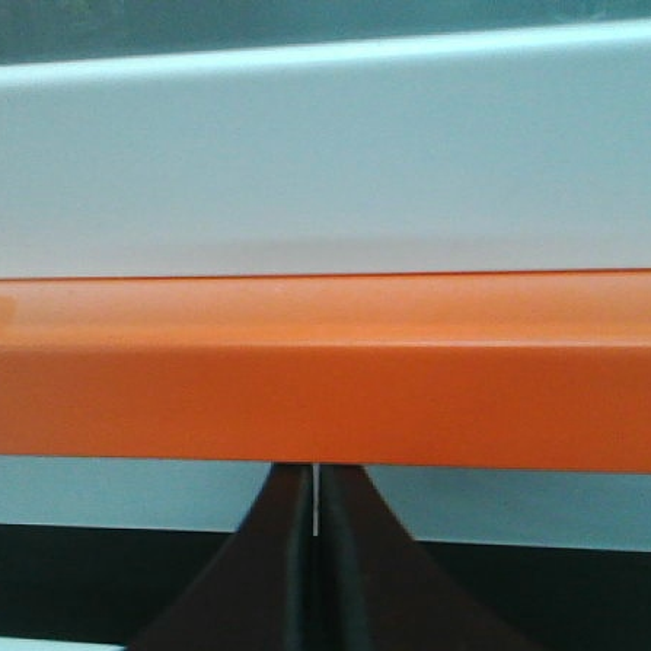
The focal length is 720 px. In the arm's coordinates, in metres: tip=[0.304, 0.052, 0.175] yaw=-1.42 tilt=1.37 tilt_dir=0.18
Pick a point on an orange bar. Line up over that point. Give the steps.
Orange bar: at (310, 366)
Where the gripper would land: (312, 503)
Offset right in the image ≈ 0.002 m
Offset up in the image ≈ 0.002 m
Image right, in the arm's axes = (cos(yaw), sin(yaw)) = (cos(-1.42), sin(-1.42)) = (0.150, -0.989)
Image up, in the arm's axes = (-sin(yaw), cos(yaw)) = (0.989, 0.150)
Move = offset right × image right + offset up × image up = 0.002 × (0.150, -0.989) + 0.002 × (0.989, 0.150) = (0.002, -0.002) m
Goal = tip + move = (0.304, 0.052) + (0.002, -0.002) = (0.306, 0.050) m
Distance to move = √(0.002² + (-0.002)²) = 0.003 m
Lined up to begin with (within 0.02 m)? 0.003 < 0.02, so yes
